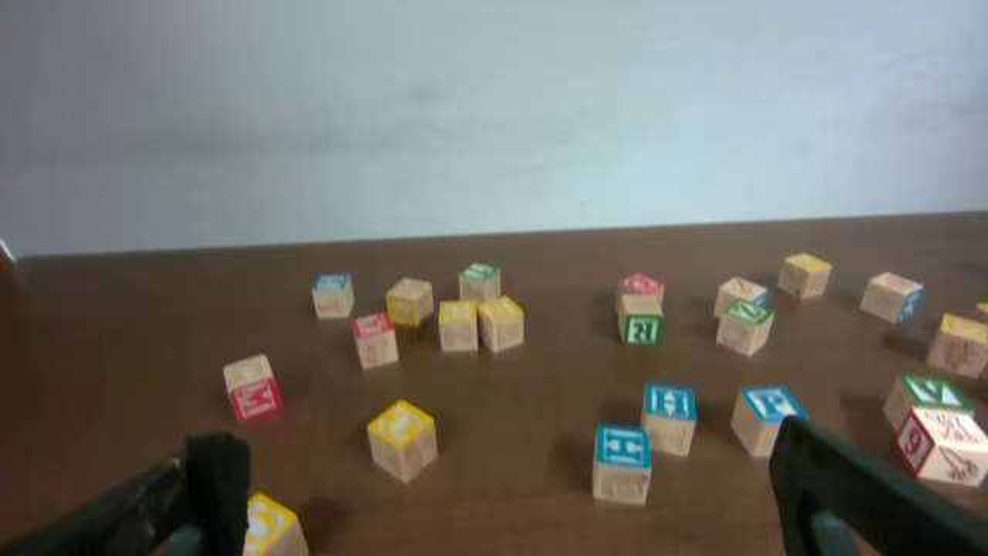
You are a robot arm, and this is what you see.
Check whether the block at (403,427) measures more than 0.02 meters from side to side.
yep
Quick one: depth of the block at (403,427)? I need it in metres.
Depth: 0.308 meters.
